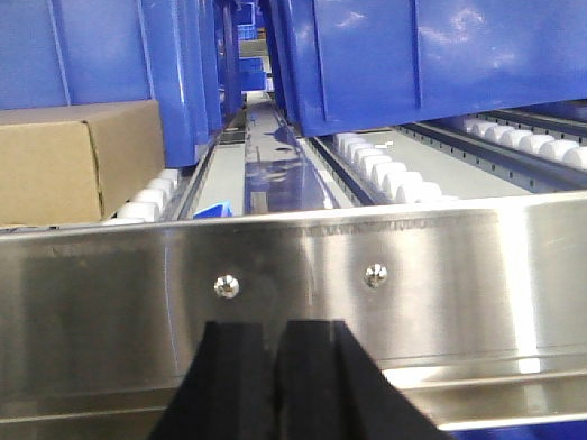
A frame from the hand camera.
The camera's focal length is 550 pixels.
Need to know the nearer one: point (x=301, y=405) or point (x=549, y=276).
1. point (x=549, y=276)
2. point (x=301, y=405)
2. point (x=301, y=405)
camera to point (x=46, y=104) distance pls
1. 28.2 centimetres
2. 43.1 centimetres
2. 43.1 centimetres
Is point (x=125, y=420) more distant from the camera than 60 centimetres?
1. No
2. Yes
1. No
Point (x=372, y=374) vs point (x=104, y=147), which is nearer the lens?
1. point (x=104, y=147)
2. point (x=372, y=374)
2. point (x=372, y=374)
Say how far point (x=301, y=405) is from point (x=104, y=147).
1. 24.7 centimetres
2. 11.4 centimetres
1. 24.7 centimetres
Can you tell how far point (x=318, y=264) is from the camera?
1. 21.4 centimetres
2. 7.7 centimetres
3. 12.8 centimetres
1. 21.4 centimetres
